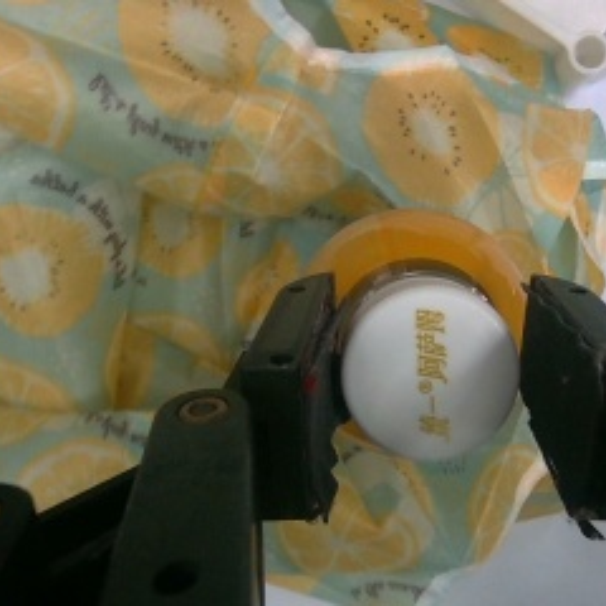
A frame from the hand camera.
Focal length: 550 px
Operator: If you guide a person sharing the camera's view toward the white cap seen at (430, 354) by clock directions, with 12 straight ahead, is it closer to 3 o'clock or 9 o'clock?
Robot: 3 o'clock.
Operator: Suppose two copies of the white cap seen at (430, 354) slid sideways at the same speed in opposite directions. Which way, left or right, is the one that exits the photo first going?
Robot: Right.
